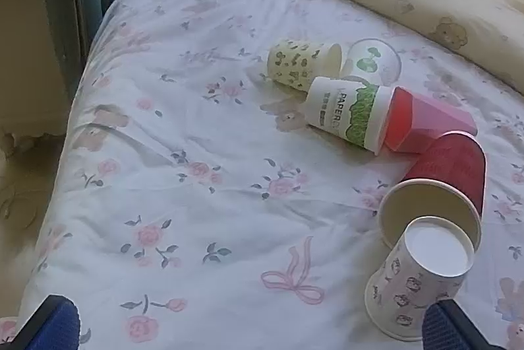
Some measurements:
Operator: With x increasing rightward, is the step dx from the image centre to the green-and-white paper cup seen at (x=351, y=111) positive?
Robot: yes
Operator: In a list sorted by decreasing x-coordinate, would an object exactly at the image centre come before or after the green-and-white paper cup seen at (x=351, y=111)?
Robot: after
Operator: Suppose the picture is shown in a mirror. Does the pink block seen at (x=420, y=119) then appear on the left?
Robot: yes
